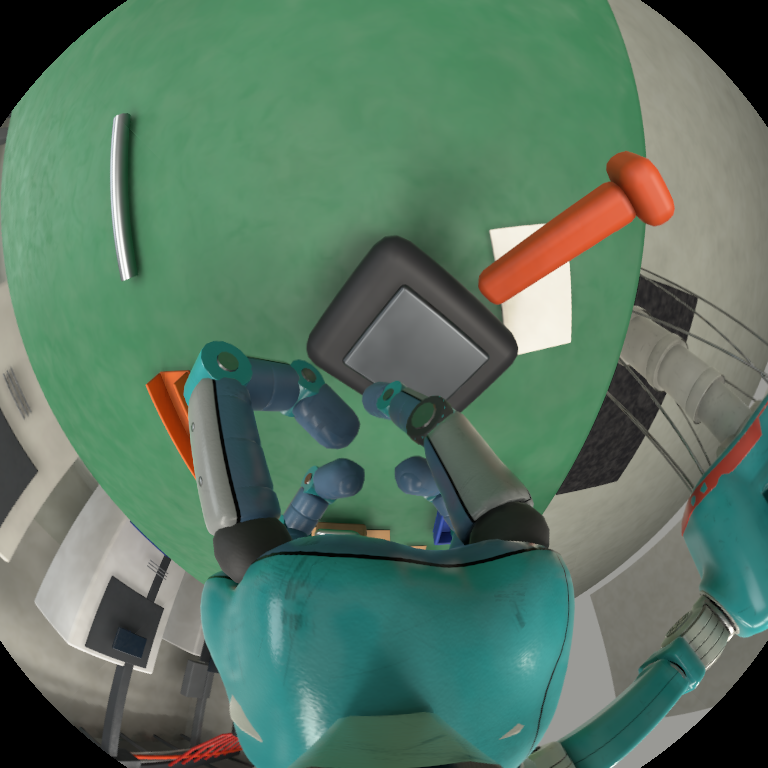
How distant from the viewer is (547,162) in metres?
0.14

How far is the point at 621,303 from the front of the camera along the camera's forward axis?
0.20 metres

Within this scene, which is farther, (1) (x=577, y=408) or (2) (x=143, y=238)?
(1) (x=577, y=408)

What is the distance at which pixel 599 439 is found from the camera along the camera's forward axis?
4.622 feet

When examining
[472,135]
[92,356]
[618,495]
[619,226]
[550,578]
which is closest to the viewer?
[550,578]

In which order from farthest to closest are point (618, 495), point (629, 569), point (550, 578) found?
1. point (629, 569)
2. point (618, 495)
3. point (550, 578)

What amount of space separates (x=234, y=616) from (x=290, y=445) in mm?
277

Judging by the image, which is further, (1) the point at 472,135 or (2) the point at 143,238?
(2) the point at 143,238

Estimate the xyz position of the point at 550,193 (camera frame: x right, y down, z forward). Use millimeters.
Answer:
(130, -149, 154)

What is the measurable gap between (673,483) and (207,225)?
14.092 ft

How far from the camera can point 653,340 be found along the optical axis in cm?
42.7

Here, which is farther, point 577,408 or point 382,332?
point 577,408

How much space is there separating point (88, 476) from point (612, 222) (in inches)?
188.29

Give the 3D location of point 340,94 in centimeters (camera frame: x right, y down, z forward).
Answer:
(-3.1, -20.9, 12.1)

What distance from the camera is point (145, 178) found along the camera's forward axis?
0.14 meters

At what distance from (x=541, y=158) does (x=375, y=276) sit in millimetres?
171

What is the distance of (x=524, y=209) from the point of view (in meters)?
0.16

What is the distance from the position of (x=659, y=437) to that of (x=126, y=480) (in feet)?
9.94

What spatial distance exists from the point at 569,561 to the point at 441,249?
4332 millimetres

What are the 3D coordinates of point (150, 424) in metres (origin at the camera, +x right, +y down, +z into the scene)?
(-0.323, 0.056, 0.287)

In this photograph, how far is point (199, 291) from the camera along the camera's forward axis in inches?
7.89

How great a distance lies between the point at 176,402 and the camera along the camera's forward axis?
0.26 meters

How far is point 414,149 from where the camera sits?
0.15 metres
